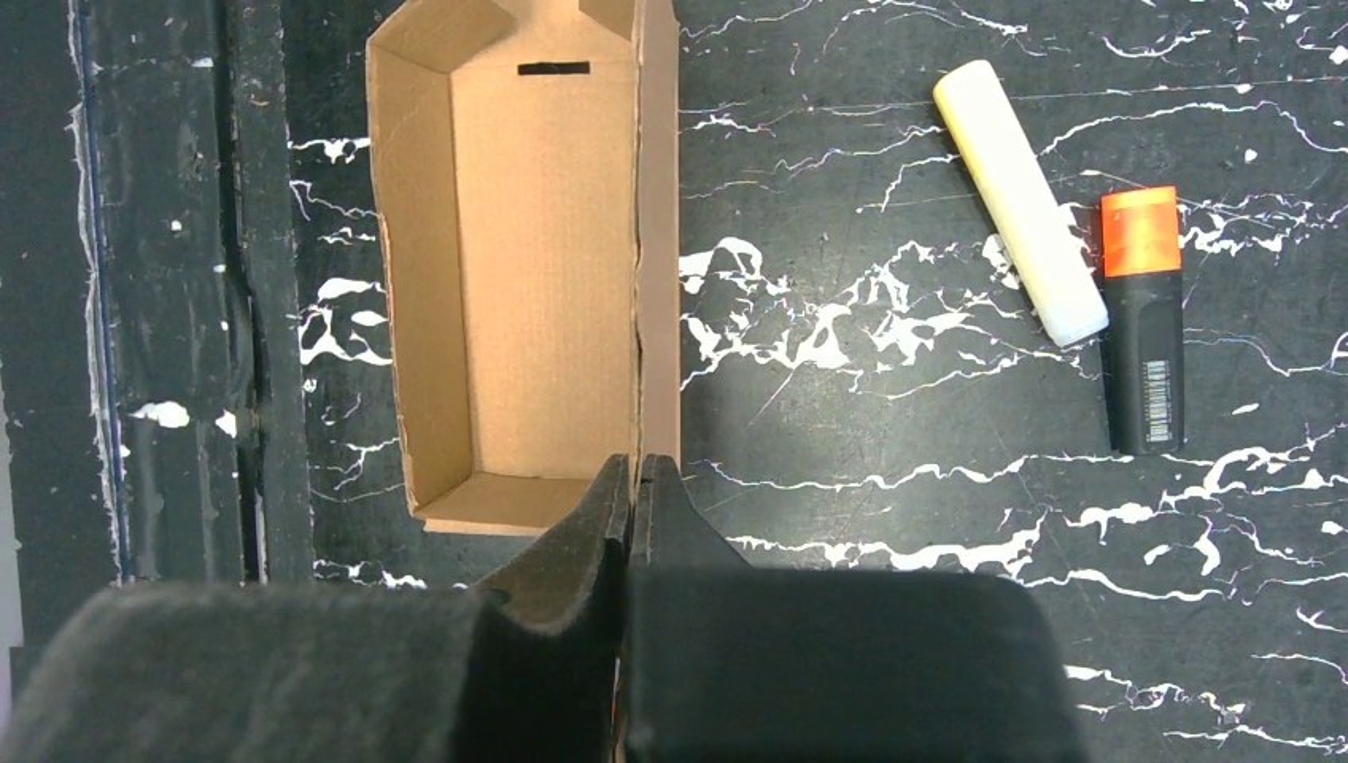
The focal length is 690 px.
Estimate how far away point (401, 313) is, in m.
0.26
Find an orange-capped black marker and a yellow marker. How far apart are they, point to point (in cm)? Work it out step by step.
Orange-capped black marker: pixel (1143, 261), depth: about 26.6 cm
Yellow marker: pixel (1041, 242), depth: about 27.1 cm
Gap in the image plane: about 3.8 cm
Depth gap = 27.1 - 26.6 = 0.5 cm
Straight-line distance = sqrt(gap in the image plane^2 + depth gap^2) = sqrt(3.8^2 + 0.5^2) = 3.8 cm
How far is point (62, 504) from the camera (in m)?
0.34
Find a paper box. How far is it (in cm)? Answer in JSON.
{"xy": [522, 86], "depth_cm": 27.9}
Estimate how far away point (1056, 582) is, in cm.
29.2
